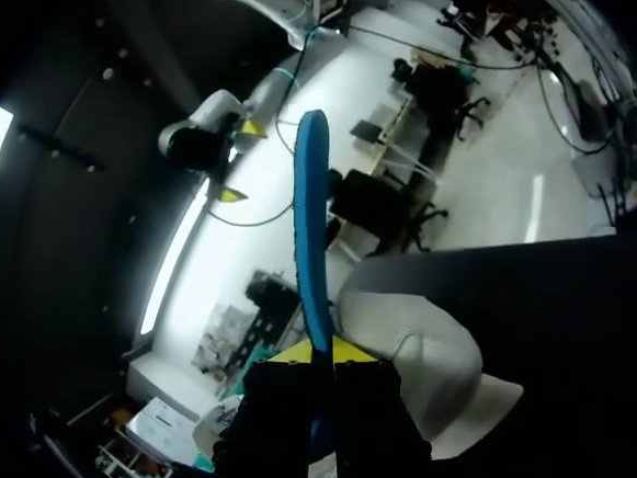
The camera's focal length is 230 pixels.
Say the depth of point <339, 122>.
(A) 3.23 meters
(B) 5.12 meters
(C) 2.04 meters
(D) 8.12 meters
A
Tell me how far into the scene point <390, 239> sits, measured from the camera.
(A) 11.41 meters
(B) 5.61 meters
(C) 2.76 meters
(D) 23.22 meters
C
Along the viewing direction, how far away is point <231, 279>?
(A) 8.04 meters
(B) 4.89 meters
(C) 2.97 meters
C
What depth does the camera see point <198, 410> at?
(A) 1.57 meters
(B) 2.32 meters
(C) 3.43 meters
B
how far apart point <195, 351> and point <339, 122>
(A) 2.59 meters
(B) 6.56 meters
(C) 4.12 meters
C
